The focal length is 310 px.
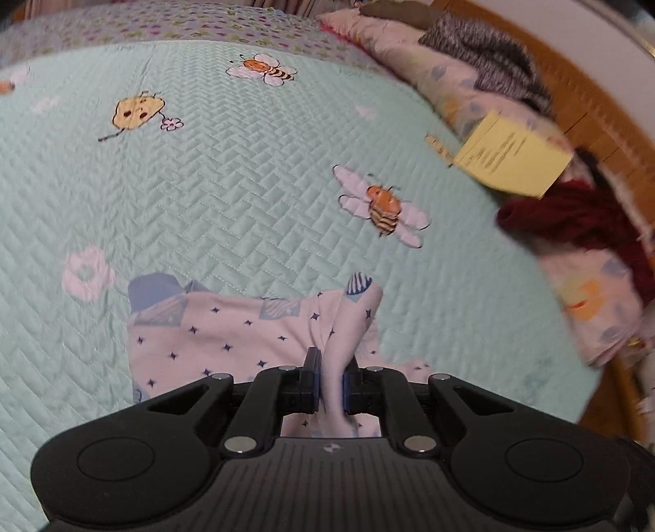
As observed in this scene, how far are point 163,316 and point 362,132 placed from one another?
451 mm

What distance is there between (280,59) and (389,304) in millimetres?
628

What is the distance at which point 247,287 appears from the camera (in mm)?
245

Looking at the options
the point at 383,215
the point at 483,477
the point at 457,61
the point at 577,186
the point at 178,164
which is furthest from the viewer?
the point at 457,61

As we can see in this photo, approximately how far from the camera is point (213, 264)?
0.24 metres

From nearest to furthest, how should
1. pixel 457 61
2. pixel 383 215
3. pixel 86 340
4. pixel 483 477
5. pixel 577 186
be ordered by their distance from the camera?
pixel 483 477 → pixel 86 340 → pixel 383 215 → pixel 577 186 → pixel 457 61

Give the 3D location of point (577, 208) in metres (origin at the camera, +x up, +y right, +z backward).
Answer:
(0.144, 0.473, -0.435)

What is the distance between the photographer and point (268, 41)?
2.144ft

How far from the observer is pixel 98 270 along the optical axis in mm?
194

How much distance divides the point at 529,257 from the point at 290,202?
0.47 metres

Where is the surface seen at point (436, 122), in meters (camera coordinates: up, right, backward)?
(0.438, 0.285, -0.714)

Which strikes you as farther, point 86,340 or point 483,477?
point 86,340

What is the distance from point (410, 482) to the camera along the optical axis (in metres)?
0.05

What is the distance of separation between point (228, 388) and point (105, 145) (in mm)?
343

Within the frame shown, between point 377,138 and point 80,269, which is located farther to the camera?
point 377,138

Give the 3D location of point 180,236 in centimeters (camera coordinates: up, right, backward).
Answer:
(4.1, -13.2, -24.4)

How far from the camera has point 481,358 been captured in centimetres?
30.8

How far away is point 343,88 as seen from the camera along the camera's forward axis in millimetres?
585

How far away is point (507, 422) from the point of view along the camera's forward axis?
0.06 meters

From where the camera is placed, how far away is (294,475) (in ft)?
0.17

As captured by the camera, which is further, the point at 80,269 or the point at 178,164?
the point at 178,164

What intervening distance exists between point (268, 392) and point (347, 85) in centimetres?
72.5

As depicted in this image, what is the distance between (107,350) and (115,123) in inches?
11.71
